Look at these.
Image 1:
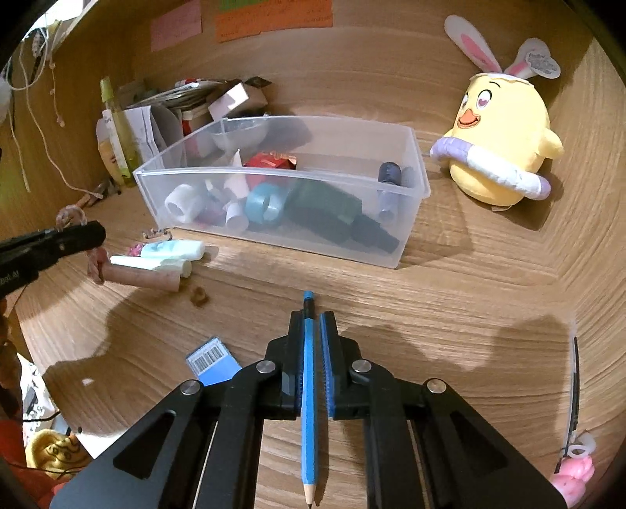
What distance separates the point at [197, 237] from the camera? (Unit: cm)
22.6cm
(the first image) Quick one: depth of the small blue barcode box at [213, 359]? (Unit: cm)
13.3cm
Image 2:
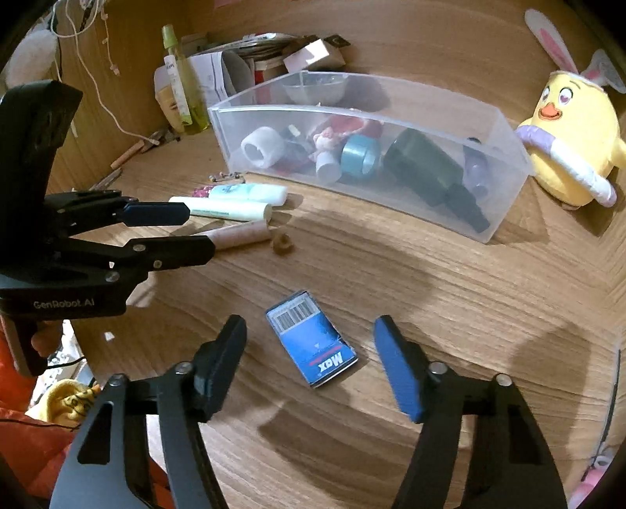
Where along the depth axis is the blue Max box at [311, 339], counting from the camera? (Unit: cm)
11.7cm
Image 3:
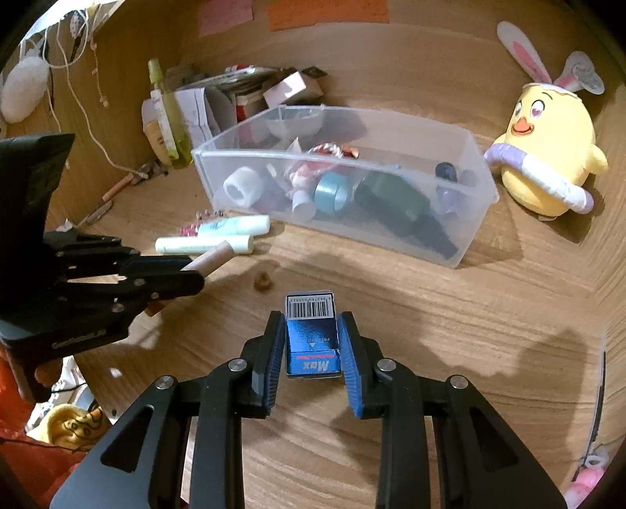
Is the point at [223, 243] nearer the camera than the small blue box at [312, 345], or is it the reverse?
The small blue box at [312, 345]
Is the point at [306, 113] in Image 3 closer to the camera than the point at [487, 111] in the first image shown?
No
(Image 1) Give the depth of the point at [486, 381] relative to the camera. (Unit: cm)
11.3cm
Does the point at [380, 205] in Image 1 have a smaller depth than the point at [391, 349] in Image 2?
No
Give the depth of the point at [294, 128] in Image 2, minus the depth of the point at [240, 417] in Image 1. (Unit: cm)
10.7cm
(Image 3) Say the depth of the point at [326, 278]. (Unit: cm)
18.0cm
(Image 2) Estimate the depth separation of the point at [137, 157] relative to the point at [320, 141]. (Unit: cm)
18.2cm
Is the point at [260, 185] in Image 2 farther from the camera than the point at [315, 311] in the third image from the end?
Yes
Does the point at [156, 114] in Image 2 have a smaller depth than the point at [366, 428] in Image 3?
No
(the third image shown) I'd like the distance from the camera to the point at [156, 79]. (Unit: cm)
25.0cm
